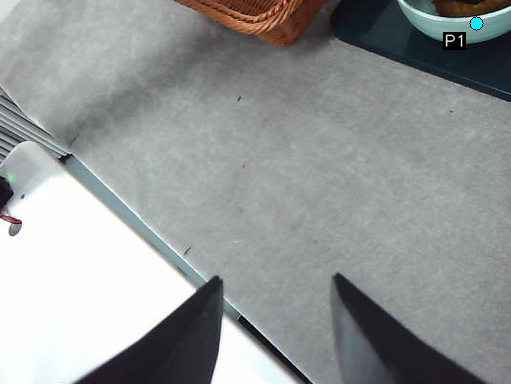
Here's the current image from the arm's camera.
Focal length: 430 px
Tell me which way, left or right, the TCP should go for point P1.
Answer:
I'd say right.
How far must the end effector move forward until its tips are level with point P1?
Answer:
0.214 metres or so.
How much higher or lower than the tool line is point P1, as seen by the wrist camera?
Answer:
0.069 metres up in the tool frame.
